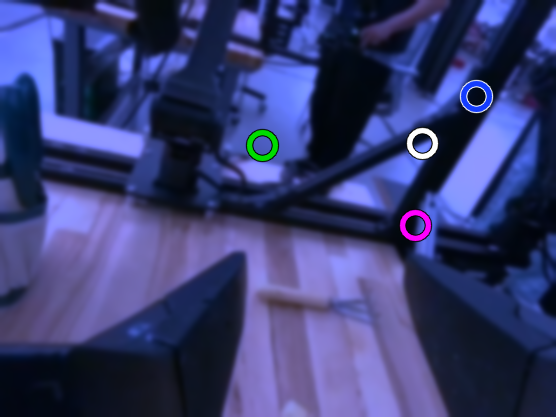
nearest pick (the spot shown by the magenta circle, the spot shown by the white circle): The spot shown by the white circle.
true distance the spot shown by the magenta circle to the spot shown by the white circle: 0.146m.
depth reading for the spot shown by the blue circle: 0.482m.
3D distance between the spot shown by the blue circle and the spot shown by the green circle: 2.351m.
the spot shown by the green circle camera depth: 2.781m.
